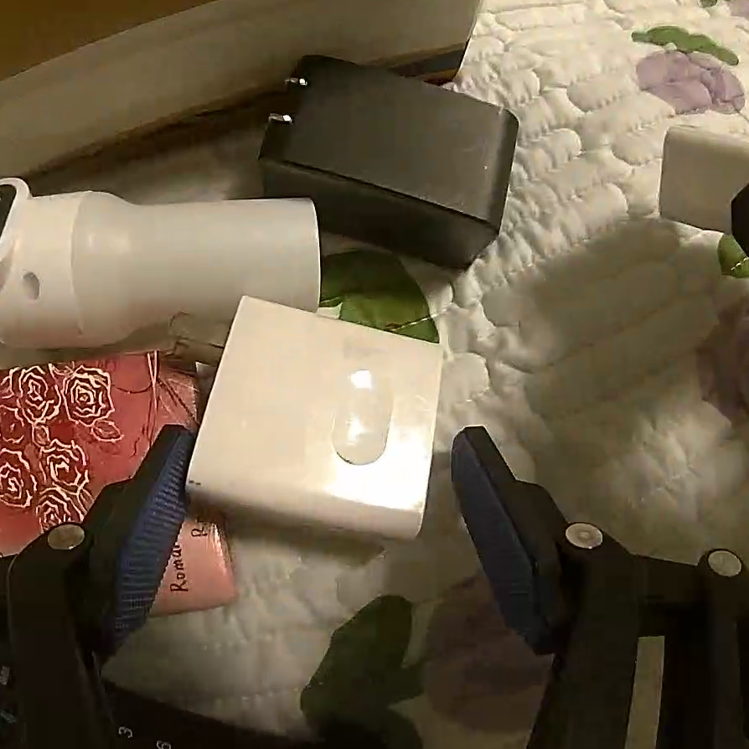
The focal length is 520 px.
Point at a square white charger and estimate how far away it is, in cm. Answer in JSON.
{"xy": [318, 419], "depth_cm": 10.5}
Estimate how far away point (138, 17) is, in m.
0.102
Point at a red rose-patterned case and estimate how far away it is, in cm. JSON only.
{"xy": [50, 444], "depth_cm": 11.6}
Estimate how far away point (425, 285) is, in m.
0.142
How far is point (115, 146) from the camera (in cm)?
14.6
